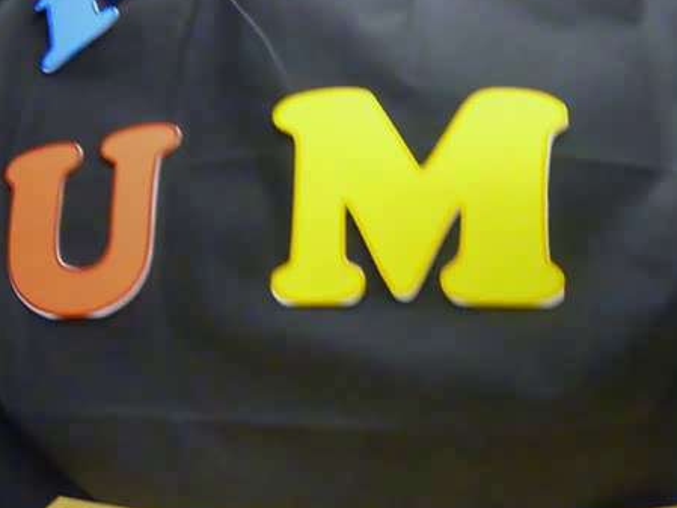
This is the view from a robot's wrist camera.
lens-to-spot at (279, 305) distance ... 20 in
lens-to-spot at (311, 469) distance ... 20 in
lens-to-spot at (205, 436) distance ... 21 in
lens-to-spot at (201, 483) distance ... 21 in
